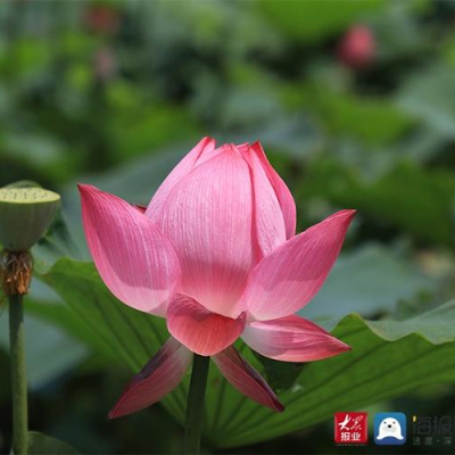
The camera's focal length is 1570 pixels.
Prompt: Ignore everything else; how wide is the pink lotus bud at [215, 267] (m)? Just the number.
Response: 0.153

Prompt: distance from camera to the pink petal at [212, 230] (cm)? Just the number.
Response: 86.4

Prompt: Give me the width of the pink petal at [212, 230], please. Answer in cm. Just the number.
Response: 4.9

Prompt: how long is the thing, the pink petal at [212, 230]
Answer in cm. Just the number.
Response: 9.1

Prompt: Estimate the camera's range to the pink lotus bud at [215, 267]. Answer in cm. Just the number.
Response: 86.4

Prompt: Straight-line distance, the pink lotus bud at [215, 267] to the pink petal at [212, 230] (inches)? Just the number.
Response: 0.8

